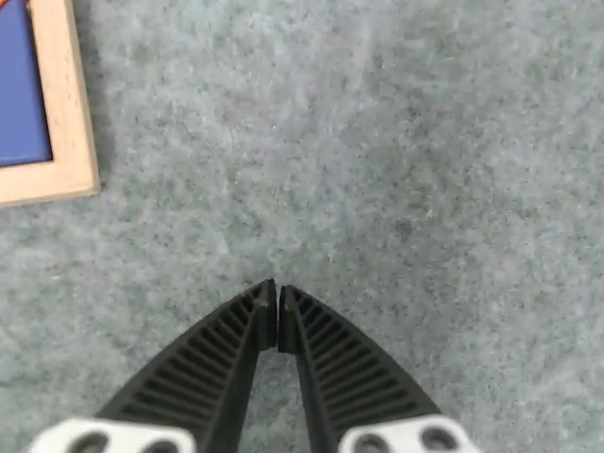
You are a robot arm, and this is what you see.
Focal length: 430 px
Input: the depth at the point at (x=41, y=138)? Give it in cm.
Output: That's 12.7 centimeters.
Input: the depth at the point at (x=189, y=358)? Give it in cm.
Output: That's 9.7 centimeters.
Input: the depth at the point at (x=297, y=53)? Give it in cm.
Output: That's 15.5 centimeters.
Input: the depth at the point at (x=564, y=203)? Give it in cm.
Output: That's 16.6 centimeters.
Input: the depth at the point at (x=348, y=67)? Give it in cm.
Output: That's 15.8 centimeters.
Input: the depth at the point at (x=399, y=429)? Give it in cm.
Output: That's 7.4 centimeters.
